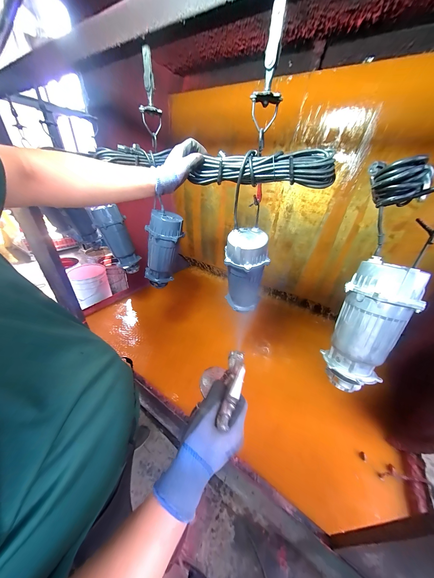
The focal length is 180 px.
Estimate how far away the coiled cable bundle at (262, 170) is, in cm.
45.4
